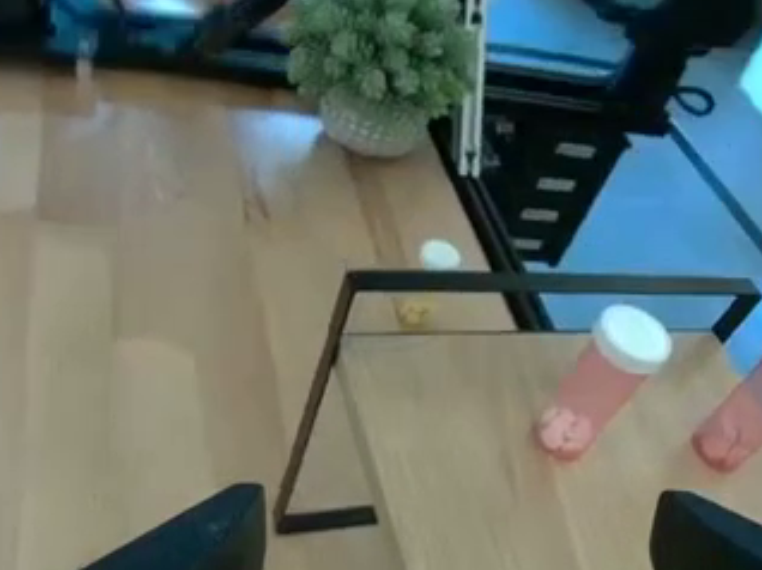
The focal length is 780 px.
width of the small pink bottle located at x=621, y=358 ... 0.023 m
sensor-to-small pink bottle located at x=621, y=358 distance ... 0.277 m
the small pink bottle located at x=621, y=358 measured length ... 0.066 m
